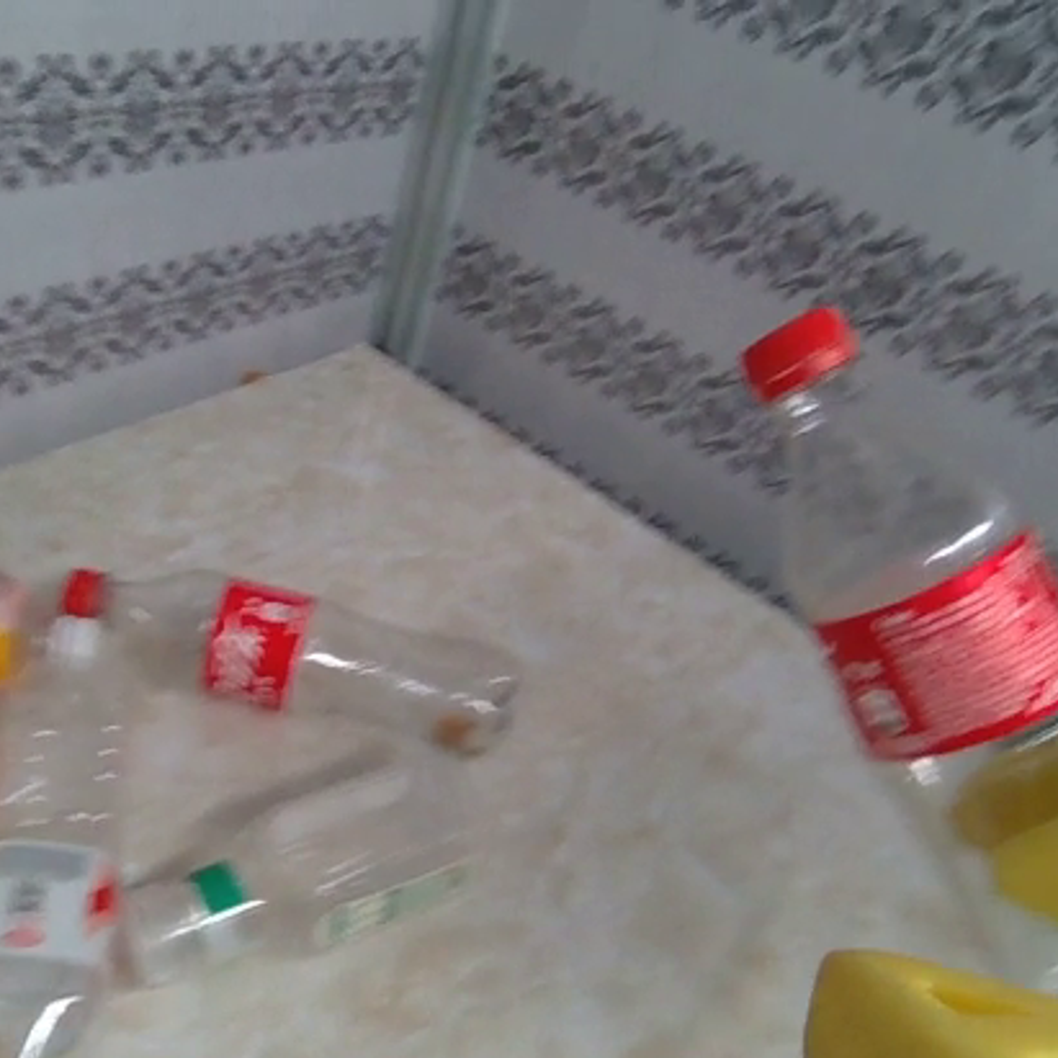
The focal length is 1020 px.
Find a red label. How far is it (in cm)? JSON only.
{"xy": [958, 668], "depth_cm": 26.6}
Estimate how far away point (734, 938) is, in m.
0.504
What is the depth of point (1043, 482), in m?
0.636
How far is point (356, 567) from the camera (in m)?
0.655
